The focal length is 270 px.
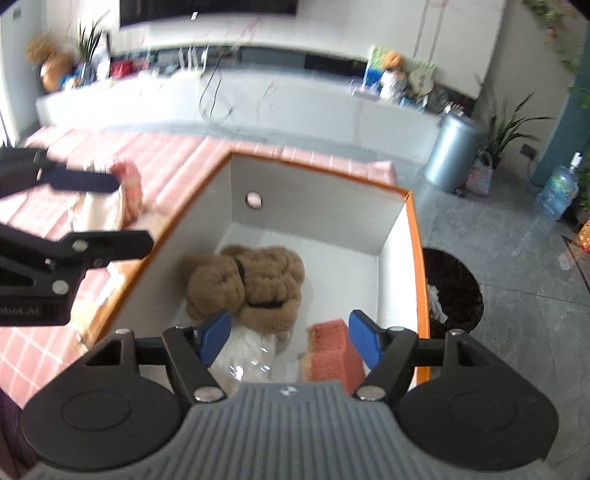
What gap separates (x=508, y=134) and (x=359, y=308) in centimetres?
179.0

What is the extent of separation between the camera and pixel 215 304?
8.62 inches

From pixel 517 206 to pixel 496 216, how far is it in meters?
0.391

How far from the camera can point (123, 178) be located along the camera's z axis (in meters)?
0.327

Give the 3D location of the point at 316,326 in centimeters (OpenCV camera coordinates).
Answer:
(2.1, 6.4, 22.3)

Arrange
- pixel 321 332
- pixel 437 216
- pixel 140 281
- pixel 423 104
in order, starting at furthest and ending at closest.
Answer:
pixel 423 104
pixel 437 216
pixel 321 332
pixel 140 281

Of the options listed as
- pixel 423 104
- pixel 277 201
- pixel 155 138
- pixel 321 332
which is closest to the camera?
pixel 321 332

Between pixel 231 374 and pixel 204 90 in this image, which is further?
pixel 204 90

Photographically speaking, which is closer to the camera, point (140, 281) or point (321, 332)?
point (140, 281)

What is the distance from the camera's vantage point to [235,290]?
23.1 cm

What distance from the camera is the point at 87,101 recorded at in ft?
4.581

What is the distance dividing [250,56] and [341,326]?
5.712 ft

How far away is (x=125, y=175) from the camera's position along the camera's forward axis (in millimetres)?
325

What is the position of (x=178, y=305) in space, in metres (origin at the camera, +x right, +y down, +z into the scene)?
(-0.111, 0.056, 0.254)

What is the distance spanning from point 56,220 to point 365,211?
489 millimetres

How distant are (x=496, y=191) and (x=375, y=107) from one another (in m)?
1.006

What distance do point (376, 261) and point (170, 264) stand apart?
0.256 metres

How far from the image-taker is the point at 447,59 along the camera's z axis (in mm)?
1159

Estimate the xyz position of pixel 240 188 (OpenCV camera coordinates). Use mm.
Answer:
(-62, -74, 332)

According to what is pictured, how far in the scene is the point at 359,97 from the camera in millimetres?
1276

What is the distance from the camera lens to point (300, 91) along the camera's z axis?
4.255ft

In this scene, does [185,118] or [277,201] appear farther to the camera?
[185,118]

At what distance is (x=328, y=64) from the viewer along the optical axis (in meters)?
1.381
